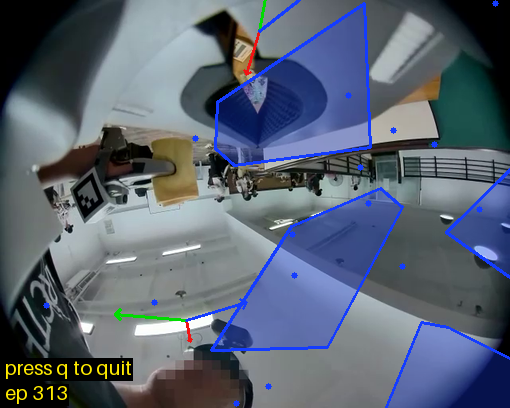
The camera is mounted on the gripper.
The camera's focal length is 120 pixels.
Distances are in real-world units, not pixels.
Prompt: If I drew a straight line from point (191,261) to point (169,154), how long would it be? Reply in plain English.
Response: About 4.42 metres.

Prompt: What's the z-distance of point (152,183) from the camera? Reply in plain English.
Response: 0.19 metres from the camera.

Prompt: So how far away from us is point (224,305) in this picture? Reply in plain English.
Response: Roughly 2.11 metres.

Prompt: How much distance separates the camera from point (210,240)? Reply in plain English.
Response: The depth is 4.59 metres.

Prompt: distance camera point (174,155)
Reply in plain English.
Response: Maybe 0.21 metres.

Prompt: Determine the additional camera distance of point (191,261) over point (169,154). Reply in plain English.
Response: I'd say 3.40 metres.

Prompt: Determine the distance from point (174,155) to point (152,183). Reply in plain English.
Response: Roughly 0.07 metres.

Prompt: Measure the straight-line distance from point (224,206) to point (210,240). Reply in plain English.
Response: They're about 1.54 metres apart.

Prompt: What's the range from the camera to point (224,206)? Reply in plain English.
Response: 4.70 metres.

